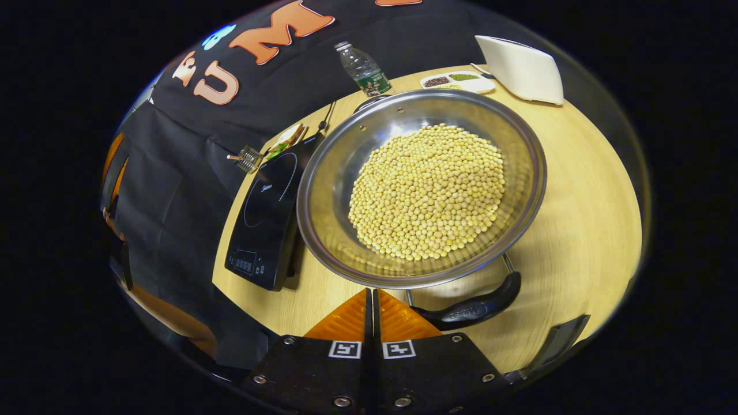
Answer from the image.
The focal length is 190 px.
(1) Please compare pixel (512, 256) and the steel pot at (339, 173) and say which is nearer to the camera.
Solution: pixel (512, 256)
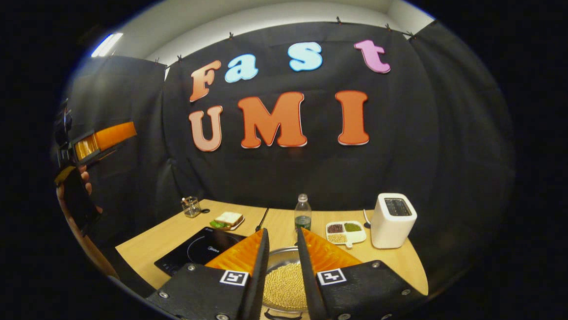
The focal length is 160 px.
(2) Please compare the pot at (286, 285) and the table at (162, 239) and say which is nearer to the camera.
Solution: the pot
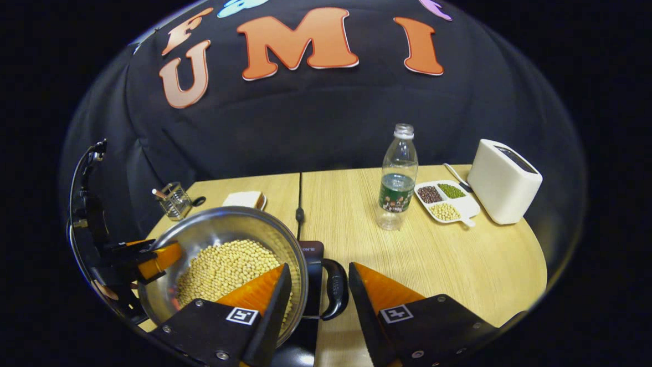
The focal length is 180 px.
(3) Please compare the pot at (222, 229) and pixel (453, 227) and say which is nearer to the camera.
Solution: the pot at (222, 229)
